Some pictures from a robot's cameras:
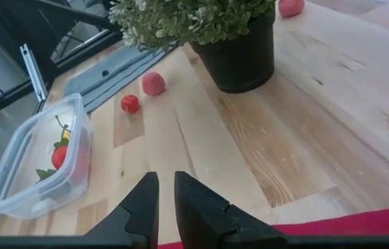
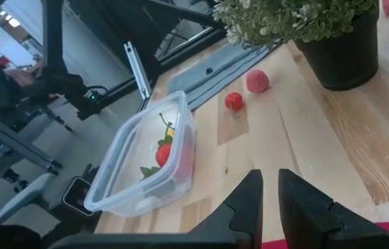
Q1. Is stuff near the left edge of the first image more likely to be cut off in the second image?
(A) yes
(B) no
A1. B

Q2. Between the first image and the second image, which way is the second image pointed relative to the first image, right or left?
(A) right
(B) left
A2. B

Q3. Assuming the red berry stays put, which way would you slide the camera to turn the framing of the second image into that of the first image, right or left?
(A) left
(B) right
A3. B

